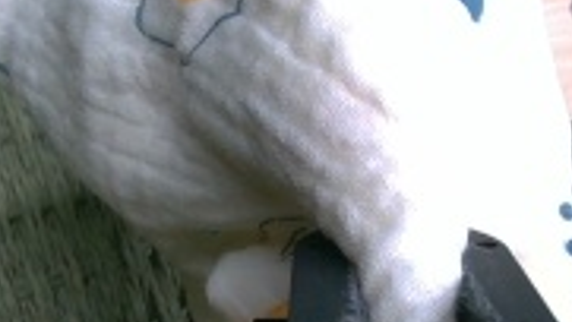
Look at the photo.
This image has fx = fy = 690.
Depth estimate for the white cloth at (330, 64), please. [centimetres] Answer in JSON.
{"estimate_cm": 9.0}
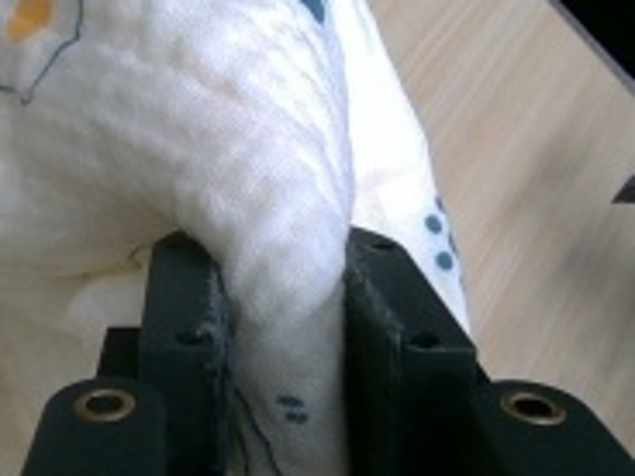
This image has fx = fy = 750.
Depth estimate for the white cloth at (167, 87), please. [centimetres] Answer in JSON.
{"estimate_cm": 8.9}
